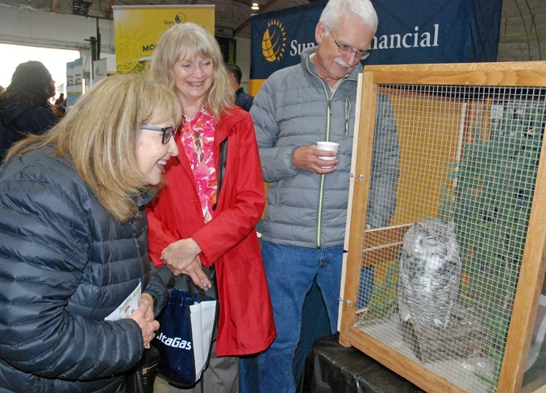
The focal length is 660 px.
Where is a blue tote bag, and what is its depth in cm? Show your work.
Pixel: (185, 334)
Edges: (178, 386), (190, 279)
Span in pixels = √((190 − 178)² + (386 − 279)²) = 108 px
True span ≈ 34.9 cm
Distance = focal length × true span ÷ span in pixels = 660 × 34.9 ÷ 108 = 213.3 cm
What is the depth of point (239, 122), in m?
2.194
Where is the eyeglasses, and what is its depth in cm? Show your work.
Pixel: (351, 50)
Edges: (330, 34), (367, 56)
Span in pixels = √((367 − 330)² + (56 − 34)²) = 43 px
True span ≈ 14.1 cm
Distance = focal length × true span ÷ span in pixels = 660 × 14.1 ÷ 43 = 216.4 cm
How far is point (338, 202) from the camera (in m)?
2.230
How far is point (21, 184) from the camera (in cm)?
149.9
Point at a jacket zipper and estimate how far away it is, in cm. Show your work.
Pixel: (328, 139)
Edges: (309, 59), (318, 247)
Span in pixels = √((318 − 309)² + (247 − 59)²) = 188 px
True span ≈ 63.8 cm
Distance = focal length × true span ÷ span in pixels = 660 × 63.8 ÷ 188 = 224.0 cm
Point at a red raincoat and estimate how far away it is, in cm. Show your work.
Pixel: (222, 233)
Edges: (220, 117), (244, 353)
Span in pixels = √((244 − 220)² + (353 − 117)²) = 237 px
True span ≈ 79.8 cm
Distance = focal length × true span ÷ span in pixels = 660 × 79.8 ÷ 237 = 222.2 cm
